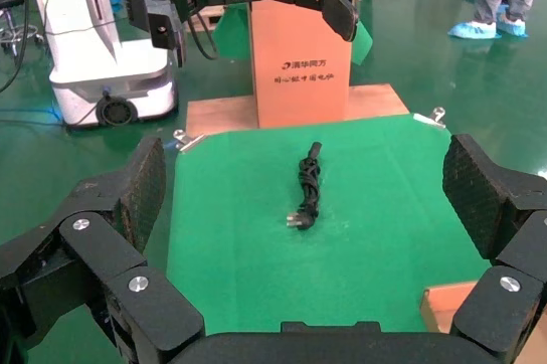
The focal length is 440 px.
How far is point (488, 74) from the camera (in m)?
2.415
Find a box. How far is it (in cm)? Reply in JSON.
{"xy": [302, 52], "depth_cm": 165.3}
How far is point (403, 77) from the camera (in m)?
2.425
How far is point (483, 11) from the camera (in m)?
2.725
